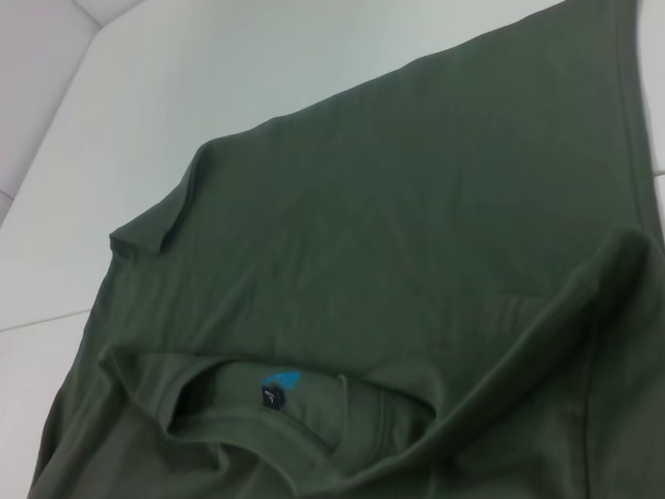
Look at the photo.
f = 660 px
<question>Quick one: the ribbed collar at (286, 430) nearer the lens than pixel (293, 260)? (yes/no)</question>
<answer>yes</answer>
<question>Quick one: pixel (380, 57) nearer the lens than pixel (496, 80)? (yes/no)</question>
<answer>no</answer>
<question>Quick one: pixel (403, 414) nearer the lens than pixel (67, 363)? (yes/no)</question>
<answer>yes</answer>
